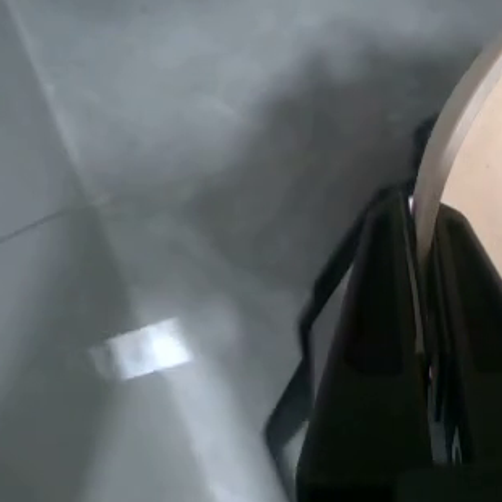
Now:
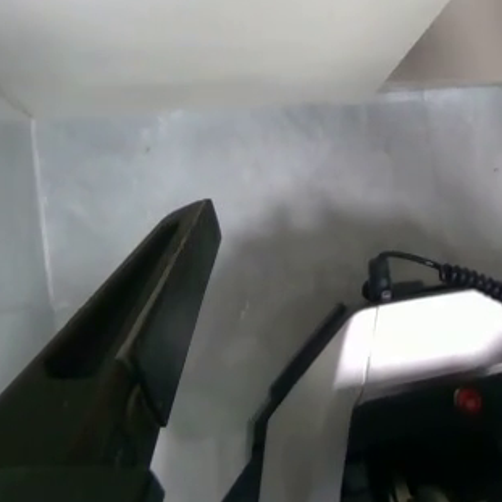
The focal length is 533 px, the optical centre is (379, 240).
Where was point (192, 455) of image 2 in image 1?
[266, 331]
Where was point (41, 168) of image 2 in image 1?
[36, 50]
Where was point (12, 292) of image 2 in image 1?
[37, 203]
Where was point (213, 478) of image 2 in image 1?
[290, 349]
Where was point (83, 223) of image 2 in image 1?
[98, 108]
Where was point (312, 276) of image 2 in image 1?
[363, 137]
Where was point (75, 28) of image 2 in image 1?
out of view
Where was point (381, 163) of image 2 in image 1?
out of view
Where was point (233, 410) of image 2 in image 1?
[298, 287]
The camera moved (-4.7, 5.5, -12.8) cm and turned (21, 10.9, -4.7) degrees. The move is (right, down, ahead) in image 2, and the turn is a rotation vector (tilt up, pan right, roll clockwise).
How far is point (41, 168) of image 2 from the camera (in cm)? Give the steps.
Same point in image 1: (36, 50)
Lens distortion: too large to triangulate
Depth ≈ 67.7 cm
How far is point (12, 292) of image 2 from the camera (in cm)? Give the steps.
Same point in image 1: (37, 203)
Lens distortion: too large to triangulate
Depth ≈ 58.1 cm
